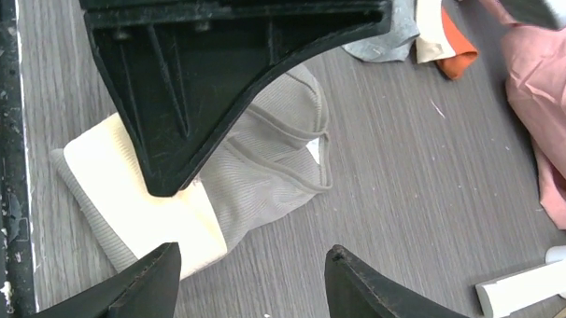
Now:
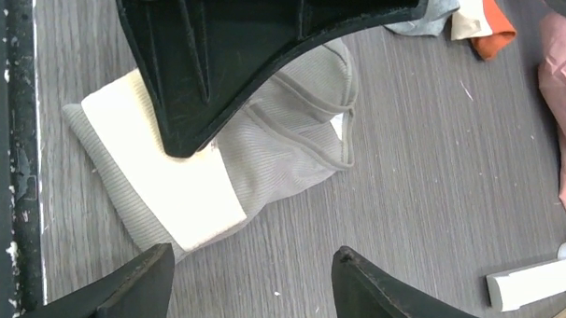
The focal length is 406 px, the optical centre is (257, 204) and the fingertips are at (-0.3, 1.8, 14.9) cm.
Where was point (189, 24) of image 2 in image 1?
[162, 59]
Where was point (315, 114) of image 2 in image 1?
[290, 141]
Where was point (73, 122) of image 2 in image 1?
[59, 166]
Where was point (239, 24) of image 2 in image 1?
[211, 55]
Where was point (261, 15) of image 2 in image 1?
[231, 43]
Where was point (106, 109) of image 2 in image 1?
[86, 152]
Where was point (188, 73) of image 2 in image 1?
[165, 109]
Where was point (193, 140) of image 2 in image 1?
[176, 177]
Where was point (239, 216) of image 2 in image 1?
[222, 243]
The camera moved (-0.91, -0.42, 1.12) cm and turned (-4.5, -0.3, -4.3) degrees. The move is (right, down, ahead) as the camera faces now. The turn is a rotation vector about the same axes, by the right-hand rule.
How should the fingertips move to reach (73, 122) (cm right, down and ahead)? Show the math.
In image 1: (59, 166)
Lens distortion: small
Corrected for the turn = (59, 166) rotated by (4.5, 0.3, 4.3) degrees = (64, 119)
Parallax in x = 64 - 73 = -9 px, too small to triangulate
Depth: about 19.6 cm
Right of the camera = (x - centre x) * depth / focal length = (73 - 257) * 19.6 / 406 = -8.9 cm
Down from the camera = (y - centre y) * depth / focal length = (122 - 204) * 19.6 / 406 = -4.0 cm
From the fingertips = (right, down, depth) - fingertips = (-8.9, -4.0, 19.6) - (-0.3, 1.8, 14.9) = (-8.6, -5.8, 4.7) cm
Between the fingers? no
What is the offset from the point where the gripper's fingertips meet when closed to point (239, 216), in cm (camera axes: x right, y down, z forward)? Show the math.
In image 1: (222, 243)
Lens distortion: small
Corrected for the turn = (222, 243) rotated by (4.5, 0.3, 4.3) degrees = (223, 208)
Parallax in x = 223 - 239 = -16 px
Pixels from centre = 223 - 257 = -34 px
Depth = (focal length * move right - pixels from centre * move ahead) / parallax = (406 * (-0.91) - (-34) * 1.12) / (-16) = (-369.46 - (-38.08)) / (-16) = -331.38 / (-16) = 20.7 cm
Right of the camera = (x - centre x) * depth / focal length = (239 - 257) * 20.7 / 406 = -0.9 cm
Down from the camera = (y - centre y) * depth / focal length = (216 - 204) * 20.7 / 406 = 0.6 cm
From the fingertips = (right, down, depth) - fingertips = (-0.9, 0.6, 20.7) - (-0.3, 1.8, 14.9) = (-0.6, -1.2, 5.8) cm
Between the fingers? no
